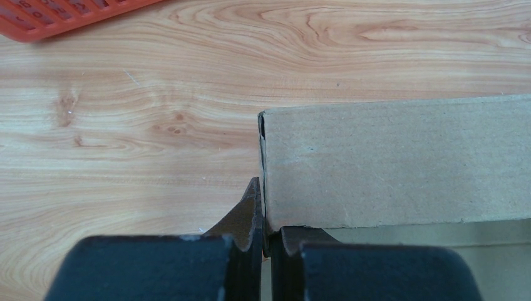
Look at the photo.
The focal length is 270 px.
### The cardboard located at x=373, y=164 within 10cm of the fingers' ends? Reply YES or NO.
YES

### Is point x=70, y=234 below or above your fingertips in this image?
In the image, point x=70, y=234 is below the fingertips.

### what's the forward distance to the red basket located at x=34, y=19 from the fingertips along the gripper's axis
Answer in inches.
4.6in ahead.

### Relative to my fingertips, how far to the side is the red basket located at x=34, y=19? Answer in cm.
Best guess: 17.1cm left.

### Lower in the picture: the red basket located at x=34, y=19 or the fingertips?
The fingertips are lower in the picture.

